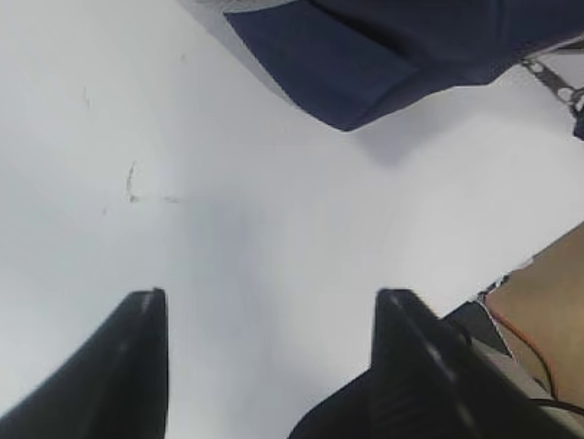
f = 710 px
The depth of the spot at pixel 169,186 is 36.2 cm.
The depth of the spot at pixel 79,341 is 35.6 cm.
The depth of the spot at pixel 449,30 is 21.9 cm.
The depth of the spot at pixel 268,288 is 37.9 cm.
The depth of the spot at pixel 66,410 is 8.1 cm.
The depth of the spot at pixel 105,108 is 35.3 cm.
